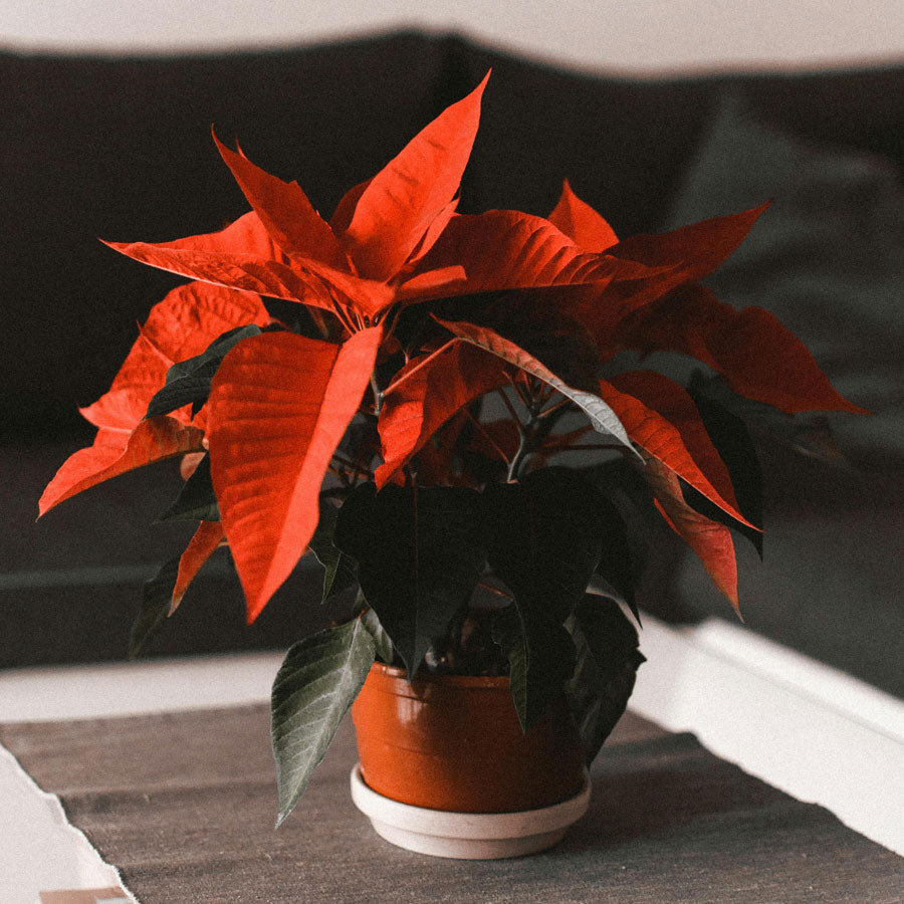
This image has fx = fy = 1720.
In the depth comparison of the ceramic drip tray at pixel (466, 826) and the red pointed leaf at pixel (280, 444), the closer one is the red pointed leaf.
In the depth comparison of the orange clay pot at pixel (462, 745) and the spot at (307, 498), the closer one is the spot at (307, 498).
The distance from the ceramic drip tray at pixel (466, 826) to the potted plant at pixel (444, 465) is 21 centimetres.
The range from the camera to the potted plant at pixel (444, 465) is 104 centimetres.
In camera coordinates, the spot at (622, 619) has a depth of 103 centimetres.
